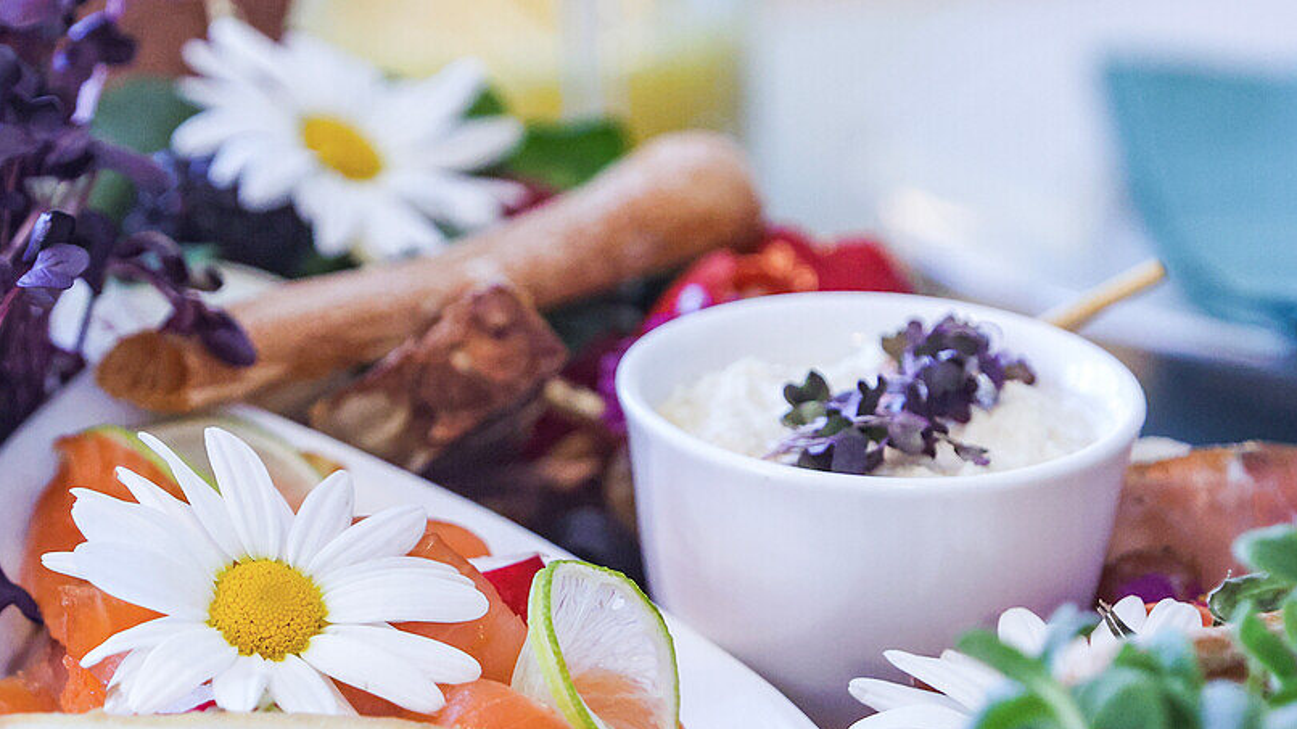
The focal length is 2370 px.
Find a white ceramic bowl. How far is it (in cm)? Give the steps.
Pixel: (860, 530)
Edge pixels: (641, 504), (1115, 501)
Size in pixels = √((1115 - 641)² + (504 - 501)²) = 474 px
True size ≈ 9.2 cm
Distance from the camera = focal length × true size / size in pixels = 2370 × 9.2 / 474 = 46.0 cm
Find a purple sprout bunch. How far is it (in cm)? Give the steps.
Pixel: (901, 399)
Edge pixels: (773, 453), (1021, 358)
Size in pixels = √((1021 - 773)² + (453 - 358)²) = 266 px
True size ≈ 5.2 cm
Distance from the camera = focal length × true size / size in pixels = 2370 × 5.2 / 266 = 46.3 cm
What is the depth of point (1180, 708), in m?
0.341
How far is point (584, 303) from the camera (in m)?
0.612
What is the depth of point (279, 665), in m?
0.416
